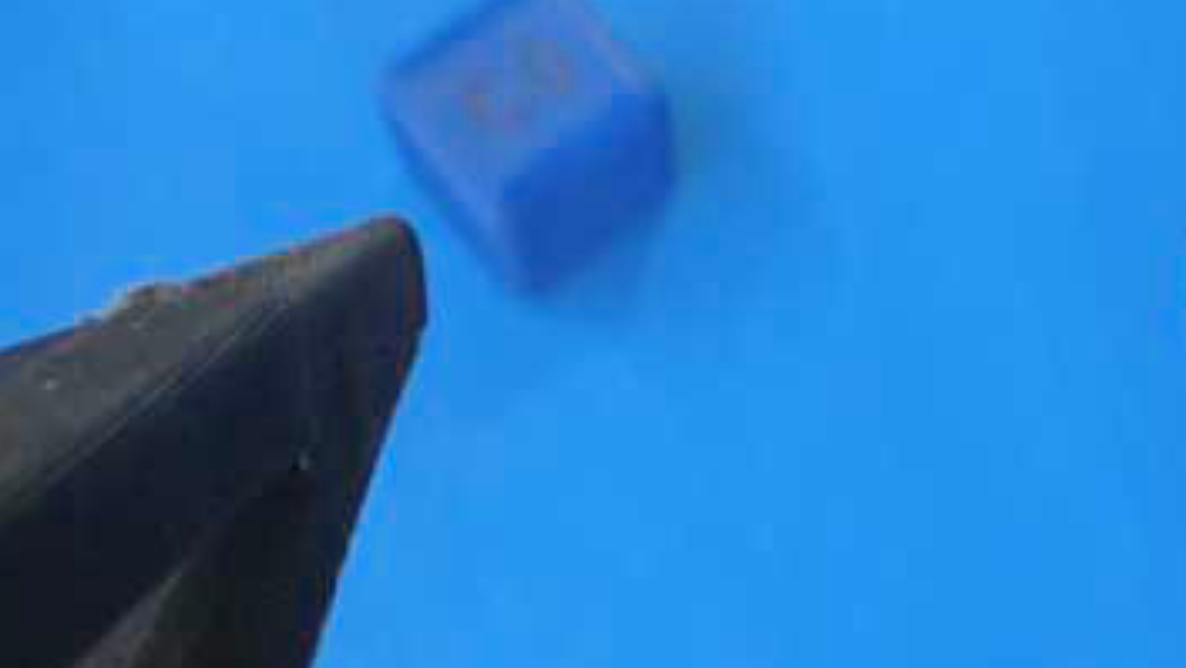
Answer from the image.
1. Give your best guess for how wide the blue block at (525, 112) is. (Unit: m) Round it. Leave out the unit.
0.04
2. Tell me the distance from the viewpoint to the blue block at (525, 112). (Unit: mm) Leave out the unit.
396
